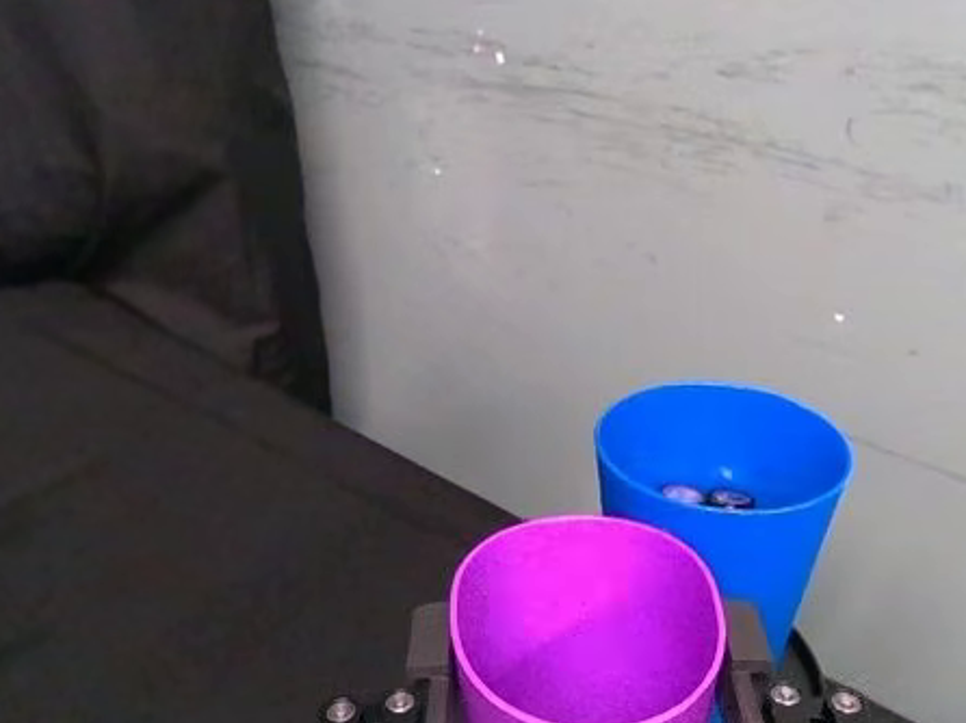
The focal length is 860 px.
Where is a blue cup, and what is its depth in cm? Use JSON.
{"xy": [705, 436], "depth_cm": 24.2}
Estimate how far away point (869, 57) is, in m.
0.514
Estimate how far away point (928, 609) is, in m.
0.628
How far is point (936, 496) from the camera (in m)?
0.590
